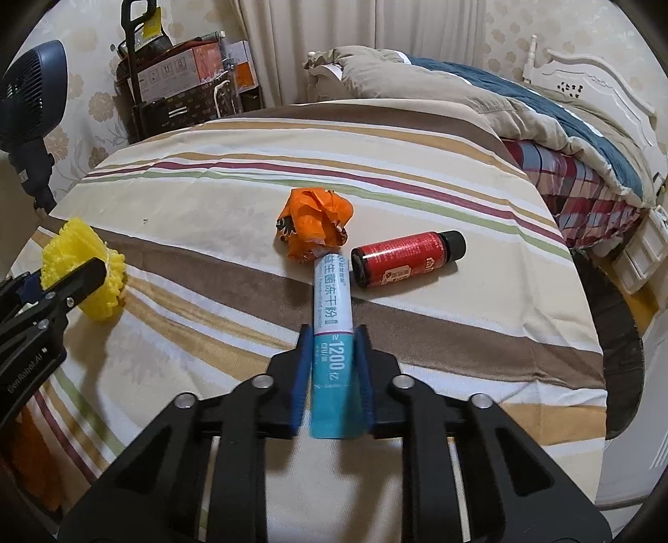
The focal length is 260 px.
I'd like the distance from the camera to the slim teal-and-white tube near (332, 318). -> 12.1 centimeters
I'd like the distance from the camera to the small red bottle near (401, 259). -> 13.4 centimeters
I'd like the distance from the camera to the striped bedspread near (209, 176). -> 23.5 centimeters
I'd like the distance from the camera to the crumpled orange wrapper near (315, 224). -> 13.1 centimeters
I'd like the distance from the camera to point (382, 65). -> 48.3 centimeters
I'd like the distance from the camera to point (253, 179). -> 22.3 centimeters
